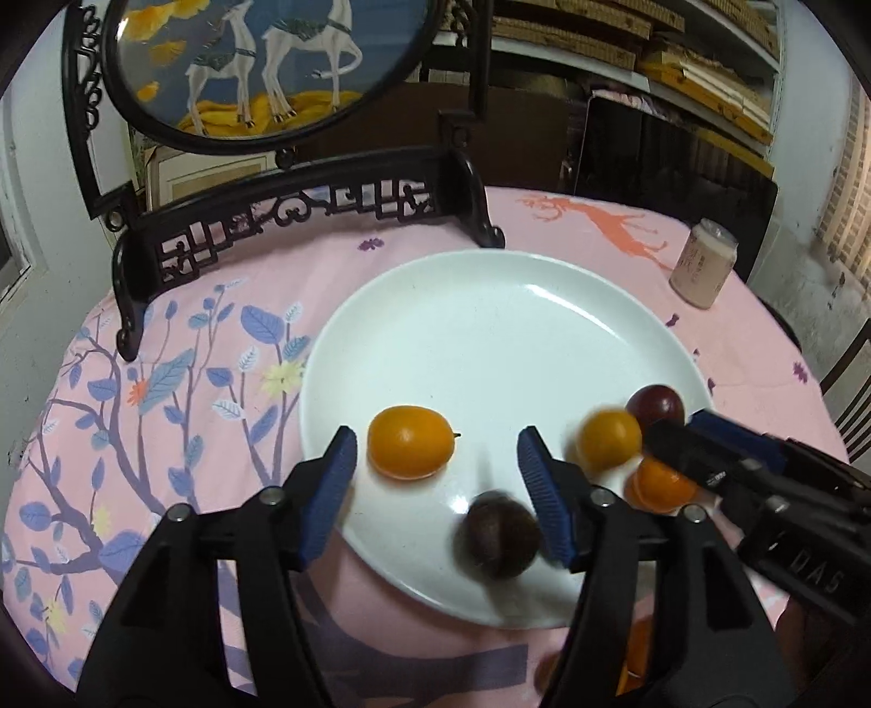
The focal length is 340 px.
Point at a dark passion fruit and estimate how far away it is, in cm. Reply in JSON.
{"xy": [498, 539], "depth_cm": 12.0}
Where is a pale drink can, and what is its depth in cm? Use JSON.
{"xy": [703, 262], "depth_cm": 26.8}
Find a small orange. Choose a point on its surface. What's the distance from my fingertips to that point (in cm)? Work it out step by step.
Where the fingertips would meet: at (434, 432), depth ~ 13.1 cm
Small orange: at (411, 450), depth ~ 13.9 cm
Forward = object depth - fingertip depth = 13.9 - 13.1 = 0.8 cm
Right of the fingertips ~ -1.0 cm
Down from the fingertips ~ 1.0 cm
Straight-line distance = sqrt(forward**2 + right**2 + down**2) = sqrt(0.8**2 + (-1.0)**2 + 1.0**2) = 1.6 cm
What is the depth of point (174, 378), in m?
0.197
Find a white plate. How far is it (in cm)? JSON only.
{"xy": [490, 316], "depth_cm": 24.7}
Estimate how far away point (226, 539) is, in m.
0.059
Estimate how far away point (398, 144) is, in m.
0.874
